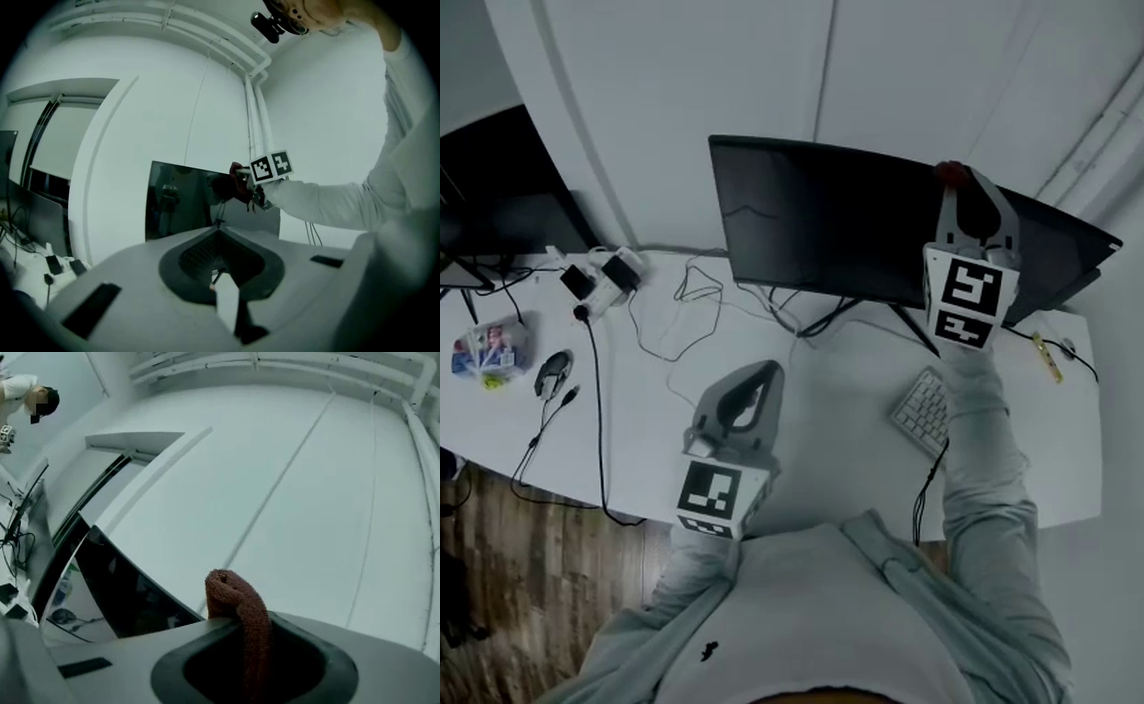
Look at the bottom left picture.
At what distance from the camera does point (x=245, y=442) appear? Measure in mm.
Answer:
In camera coordinates, point (x=245, y=442) has a depth of 666 mm.
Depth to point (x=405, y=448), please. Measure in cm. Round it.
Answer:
Point (x=405, y=448) has a depth from the camera of 42 cm.
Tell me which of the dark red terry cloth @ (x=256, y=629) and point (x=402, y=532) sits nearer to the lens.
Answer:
The nearer to the camera, of the dark red terry cloth @ (x=256, y=629) and point (x=402, y=532), is the dark red terry cloth @ (x=256, y=629).
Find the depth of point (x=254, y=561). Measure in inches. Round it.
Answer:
In this image, the depth of point (x=254, y=561) is roughly 15 in.
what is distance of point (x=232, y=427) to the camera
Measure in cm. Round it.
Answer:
Point (x=232, y=427) appears at a camera distance of 78 cm.
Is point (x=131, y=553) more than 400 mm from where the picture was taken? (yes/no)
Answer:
yes
